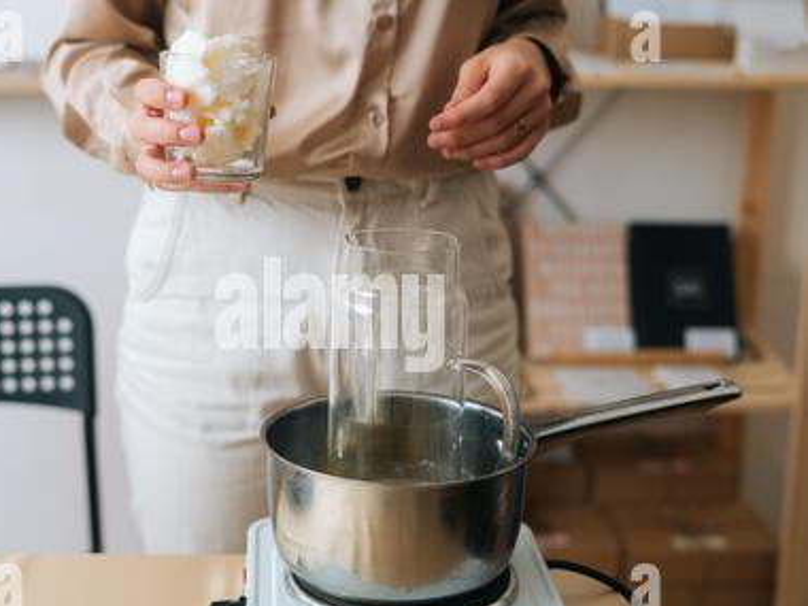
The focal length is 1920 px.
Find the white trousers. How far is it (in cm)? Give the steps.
Pixel: (245, 388)
Edges: (126, 456), (487, 175)
Apparent size = √((487 − 126)² + (456 − 175)²) = 457 px
Real size ≈ 40.6 cm
Depth = focal length × real size ÷ apparent size = 1920 × 40.6 ÷ 457 = 170.6 cm
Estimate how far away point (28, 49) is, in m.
2.552
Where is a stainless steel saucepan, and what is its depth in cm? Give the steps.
Pixel: (411, 511)
Edges: (279, 541), (738, 396)
Apparent size = √((738 − 279)² + (541 − 396)²) = 481 px
Real size ≈ 31.0 cm
Depth = focal length × real size ÷ apparent size = 1920 × 31.0 ÷ 481 = 123.7 cm
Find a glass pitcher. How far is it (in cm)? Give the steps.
Pixel: (400, 358)
Edges: (398, 230), (402, 479)
Apparent size = √((402 − 398)² + (479 − 230)²) = 249 px
Real size ≈ 17.5 cm
Depth = focal length × real size ÷ apparent size = 1920 × 17.5 ÷ 249 = 134.9 cm
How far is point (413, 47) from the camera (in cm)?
166.2
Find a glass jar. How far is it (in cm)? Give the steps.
Pixel: (224, 113)
Edges: (215, 62), (234, 181)
Apparent size = √((234 − 215)² + (181 − 62)²) = 121 px
Real size ≈ 9.1 cm
Depth = focal length × real size ÷ apparent size = 1920 × 9.1 ÷ 121 = 144.4 cm
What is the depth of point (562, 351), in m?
2.568
